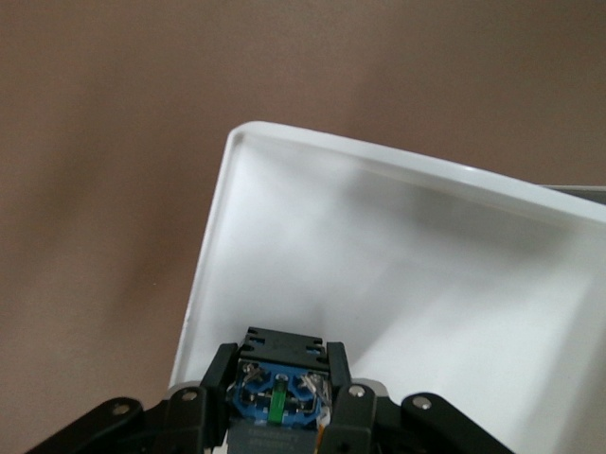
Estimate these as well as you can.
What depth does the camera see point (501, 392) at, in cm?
17.4 cm.

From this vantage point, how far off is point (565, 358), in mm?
169 mm.

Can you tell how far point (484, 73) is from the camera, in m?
0.361 m.

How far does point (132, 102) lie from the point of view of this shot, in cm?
33.9 cm.

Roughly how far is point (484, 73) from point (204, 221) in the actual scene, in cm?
31.4 cm.

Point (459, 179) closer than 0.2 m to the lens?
Yes.

